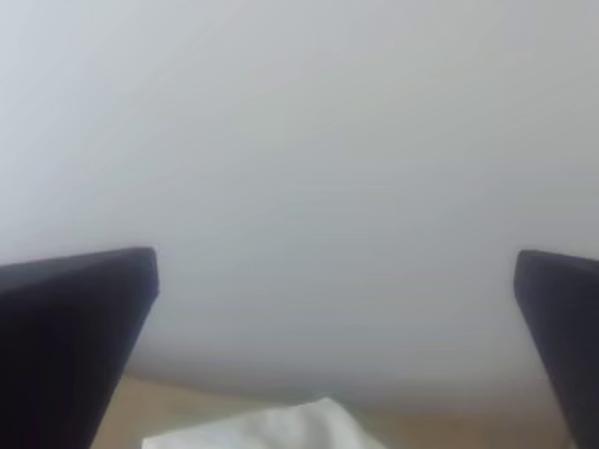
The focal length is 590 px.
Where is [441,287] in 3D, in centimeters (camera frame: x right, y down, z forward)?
(18.9, 8.9, 77.8)

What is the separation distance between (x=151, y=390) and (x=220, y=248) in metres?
0.220

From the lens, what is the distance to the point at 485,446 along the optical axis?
597 millimetres

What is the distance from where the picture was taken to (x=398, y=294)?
780 millimetres

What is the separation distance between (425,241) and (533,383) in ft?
0.998

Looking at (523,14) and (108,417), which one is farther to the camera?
(523,14)

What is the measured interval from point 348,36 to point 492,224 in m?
0.311

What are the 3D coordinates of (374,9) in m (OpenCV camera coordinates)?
(0.091, -0.261, 0.677)

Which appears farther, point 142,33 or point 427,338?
point 427,338

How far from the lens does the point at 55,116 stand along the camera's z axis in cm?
71.0

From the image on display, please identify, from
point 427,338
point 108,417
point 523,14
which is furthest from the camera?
point 427,338

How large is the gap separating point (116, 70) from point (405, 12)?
0.369 m

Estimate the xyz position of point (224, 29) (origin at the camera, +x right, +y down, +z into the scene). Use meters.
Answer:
(-0.094, -0.234, 0.682)

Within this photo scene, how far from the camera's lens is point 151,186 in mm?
736

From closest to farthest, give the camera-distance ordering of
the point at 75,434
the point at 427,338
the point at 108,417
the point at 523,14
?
the point at 75,434 → the point at 108,417 → the point at 523,14 → the point at 427,338

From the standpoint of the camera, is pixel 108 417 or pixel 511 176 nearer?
pixel 108 417

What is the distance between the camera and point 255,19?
2.230 ft

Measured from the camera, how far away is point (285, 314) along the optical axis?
0.787 m

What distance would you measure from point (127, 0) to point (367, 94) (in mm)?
325

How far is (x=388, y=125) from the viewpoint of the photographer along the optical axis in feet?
2.351

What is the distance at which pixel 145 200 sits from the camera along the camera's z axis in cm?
74.1

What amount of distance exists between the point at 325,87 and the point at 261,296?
285 mm

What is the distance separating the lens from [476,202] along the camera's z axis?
74.4cm
